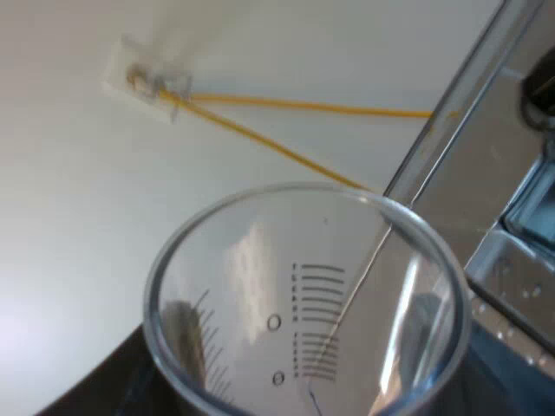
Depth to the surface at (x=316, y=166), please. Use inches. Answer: Approximately 35.7 inches.
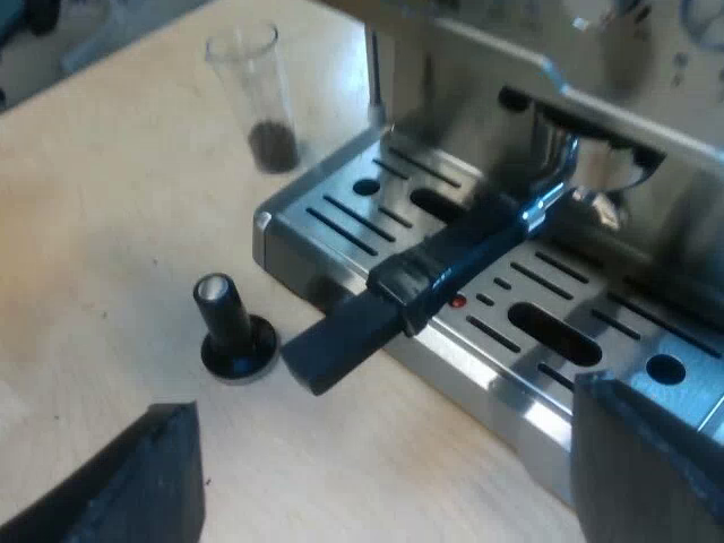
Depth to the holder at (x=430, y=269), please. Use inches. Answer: Approximately 10.9 inches.
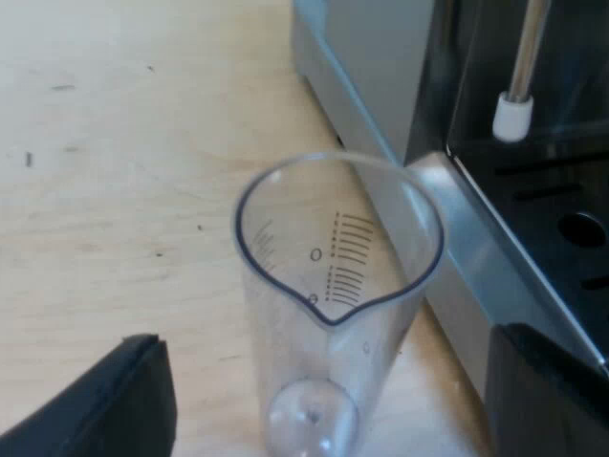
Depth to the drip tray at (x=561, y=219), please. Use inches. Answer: Approximately 9.1 inches.
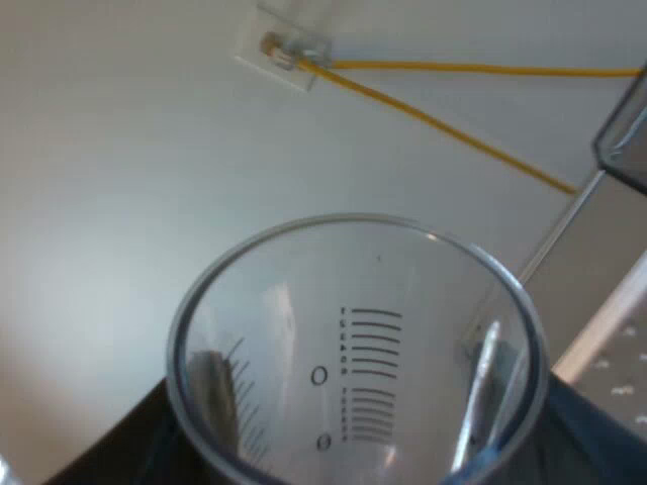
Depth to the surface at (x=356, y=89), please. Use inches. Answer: Approximately 34.2 inches.
